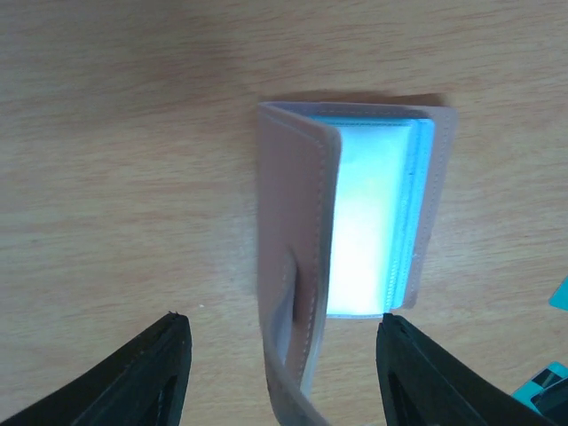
Which is farther from the spot the photo was taken from, the surface at 521,241 or the surface at 447,380?
surface at 521,241

Give the 3D distance separating the surface at 160,57 and the surface at 447,380. In cm, please. Digits only.
14.3

Compute the norm of the vector from the surface at 81,338 to the surface at 524,301. In cm, please. Digits only.
24.9

The surface at 203,51 is less than 20 centimeters from camera, true? Yes or no?
yes

